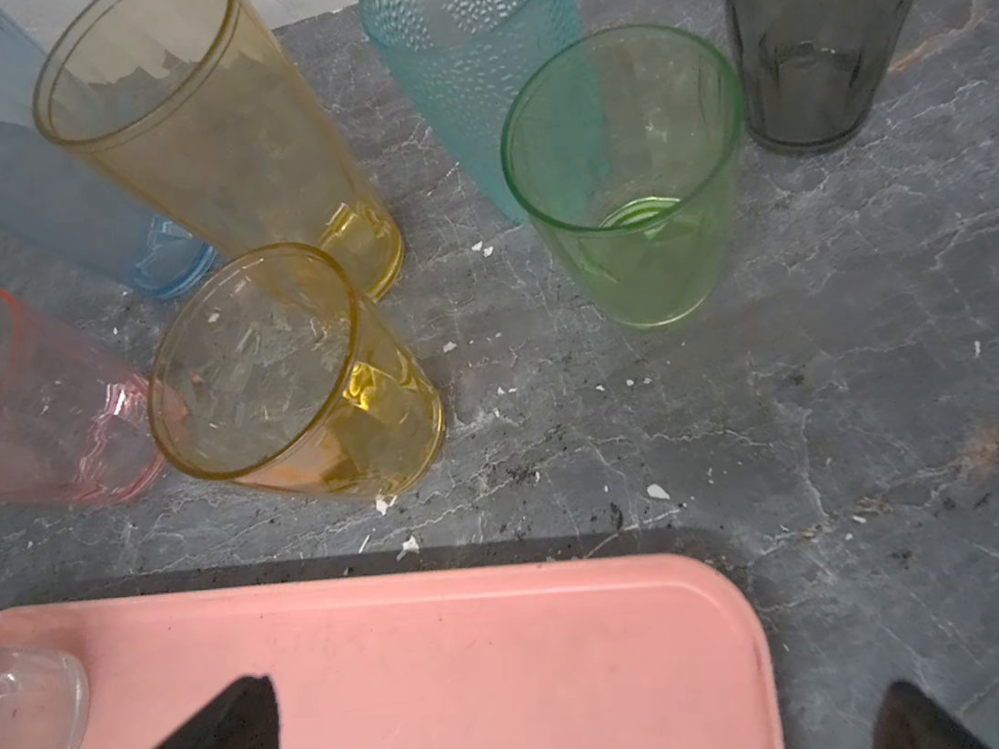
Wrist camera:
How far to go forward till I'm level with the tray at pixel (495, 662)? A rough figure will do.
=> 0.10 metres.
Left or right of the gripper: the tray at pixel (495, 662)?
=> Left.
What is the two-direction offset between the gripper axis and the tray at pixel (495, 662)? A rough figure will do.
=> Left: 0.03 metres, then down: 0.12 metres.
